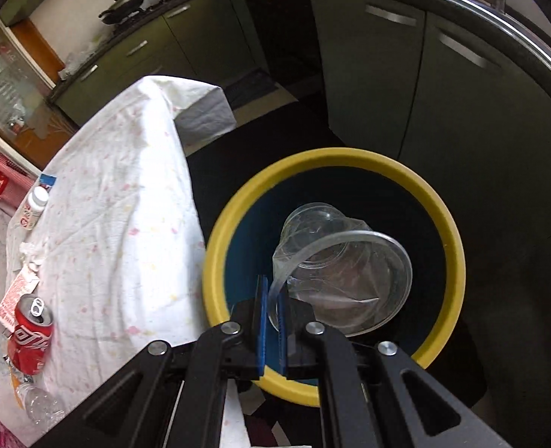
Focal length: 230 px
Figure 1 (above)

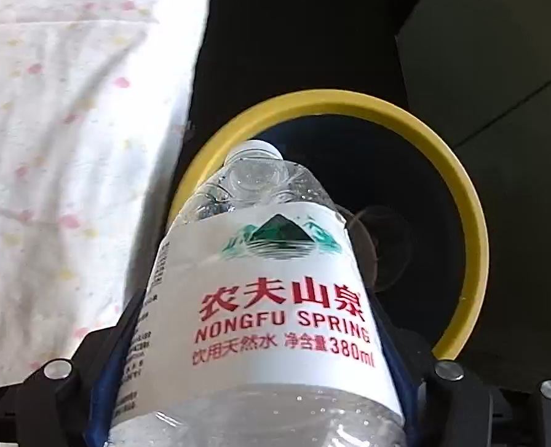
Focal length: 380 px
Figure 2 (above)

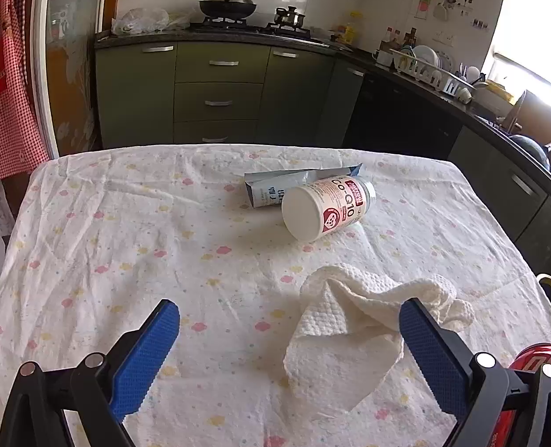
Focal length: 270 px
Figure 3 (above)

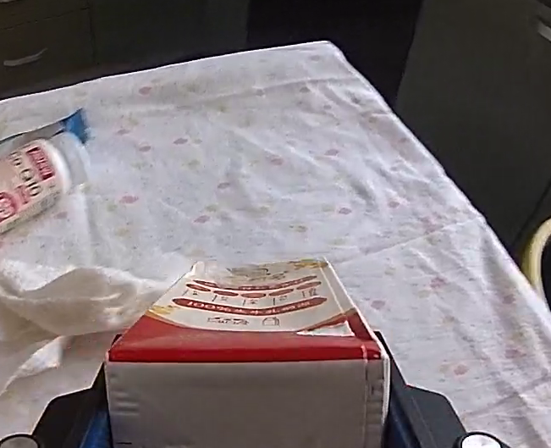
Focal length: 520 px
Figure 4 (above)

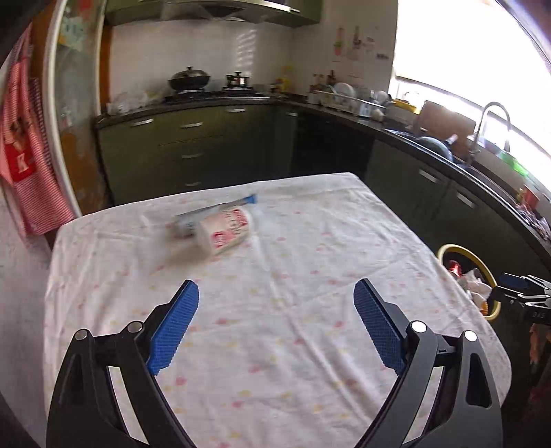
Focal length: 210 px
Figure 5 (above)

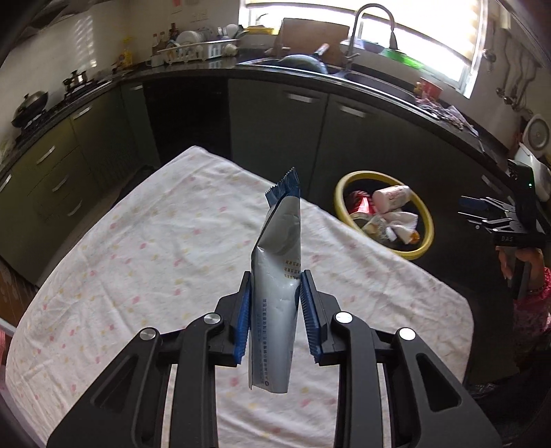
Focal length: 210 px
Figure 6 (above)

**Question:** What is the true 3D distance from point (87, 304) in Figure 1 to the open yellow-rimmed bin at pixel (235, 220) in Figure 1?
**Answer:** approx. 18.1 cm

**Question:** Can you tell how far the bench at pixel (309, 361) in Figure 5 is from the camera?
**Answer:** approx. 16.7 cm

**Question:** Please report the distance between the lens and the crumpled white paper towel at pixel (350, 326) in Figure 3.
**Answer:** approx. 15.9 cm

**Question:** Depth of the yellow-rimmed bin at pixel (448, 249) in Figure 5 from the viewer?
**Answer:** approx. 38.6 cm

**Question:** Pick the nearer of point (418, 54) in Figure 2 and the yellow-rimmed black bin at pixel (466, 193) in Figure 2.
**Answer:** the yellow-rimmed black bin at pixel (466, 193) in Figure 2

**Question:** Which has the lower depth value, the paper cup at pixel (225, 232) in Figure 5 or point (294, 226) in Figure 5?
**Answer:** the paper cup at pixel (225, 232) in Figure 5

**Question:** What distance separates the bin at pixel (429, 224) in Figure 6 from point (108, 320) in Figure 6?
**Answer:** approx. 57.9 cm

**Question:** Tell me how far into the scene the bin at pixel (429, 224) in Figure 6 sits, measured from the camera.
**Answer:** approx. 37.2 cm

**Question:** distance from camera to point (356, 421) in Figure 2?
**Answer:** approx. 6.5 cm

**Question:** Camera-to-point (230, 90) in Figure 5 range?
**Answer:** approx. 138.7 cm

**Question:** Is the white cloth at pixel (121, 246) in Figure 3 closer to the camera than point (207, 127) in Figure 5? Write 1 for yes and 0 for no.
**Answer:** 1

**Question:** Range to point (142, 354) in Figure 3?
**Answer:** approx. 7.6 cm

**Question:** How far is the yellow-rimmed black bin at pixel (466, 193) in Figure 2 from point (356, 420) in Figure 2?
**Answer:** approx. 24.1 cm

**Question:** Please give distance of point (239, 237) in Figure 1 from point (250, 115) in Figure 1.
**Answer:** approx. 119.4 cm

